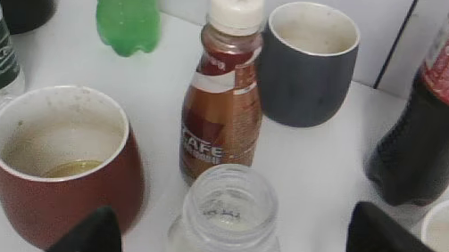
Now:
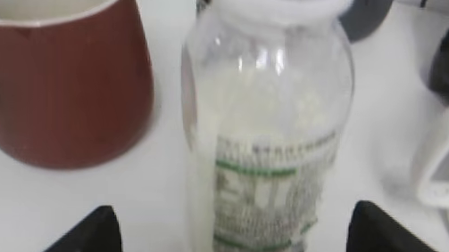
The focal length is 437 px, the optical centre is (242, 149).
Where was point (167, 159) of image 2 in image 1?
[153, 245]
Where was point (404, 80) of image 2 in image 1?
[348, 166]
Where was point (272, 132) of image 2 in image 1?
out of view
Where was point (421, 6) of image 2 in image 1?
[374, 88]
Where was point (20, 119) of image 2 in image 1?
[43, 231]
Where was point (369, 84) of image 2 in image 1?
[319, 170]
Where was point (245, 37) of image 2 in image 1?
out of view
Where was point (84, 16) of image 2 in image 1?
[97, 169]
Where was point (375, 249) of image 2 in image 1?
on the gripper
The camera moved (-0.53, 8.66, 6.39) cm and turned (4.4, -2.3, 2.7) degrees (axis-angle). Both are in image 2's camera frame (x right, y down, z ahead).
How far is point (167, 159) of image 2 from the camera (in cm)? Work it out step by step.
In image 1: (153, 245)
Lens distortion: small
With the camera's turn undone = (153, 245) rotated by (-4.4, 2.3, -2.7) degrees = (175, 284)
Parallax in y = 284 - 159 = 125 px
Pixels from centre = 284 - 149 = 135 px
Depth = (focal length × move down - pixels from centre × move ahead) / parallax = (437 × 8.66 - 135 × 6.39) / 125 = (3784.42 - 862.65) / 125 = 2921.77 / 125 = 23.4 cm
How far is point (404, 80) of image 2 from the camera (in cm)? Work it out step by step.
In image 1: (348, 166)
Lens distortion: small
With the camera's turn undone = (348, 166) rotated by (-4.4, 2.3, -2.7) degrees = (369, 195)
Parallax in y = 195 - 80 = 115 px
Pixels from centre = 195 - 149 = 46 px
Depth = (focal length × move down - pixels from centre × move ahead) / parallax = (437 × 8.66 - 46 × 6.39) / 115 = (3784.42 - 293.94) / 115 = 3490.48 / 115 = 30.4 cm
